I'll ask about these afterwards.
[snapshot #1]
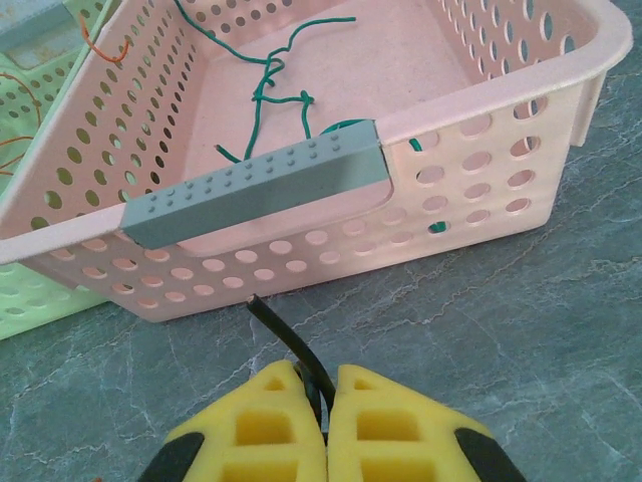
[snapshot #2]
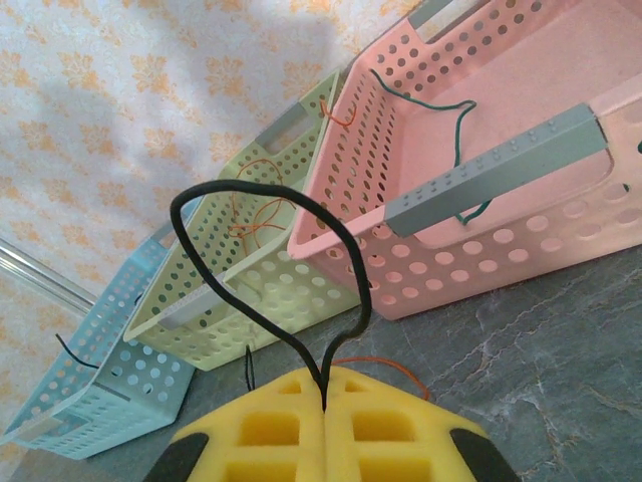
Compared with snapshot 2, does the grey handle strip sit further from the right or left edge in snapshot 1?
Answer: right
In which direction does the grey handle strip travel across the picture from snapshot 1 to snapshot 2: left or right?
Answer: right
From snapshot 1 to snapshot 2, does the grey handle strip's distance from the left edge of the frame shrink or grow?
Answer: grow
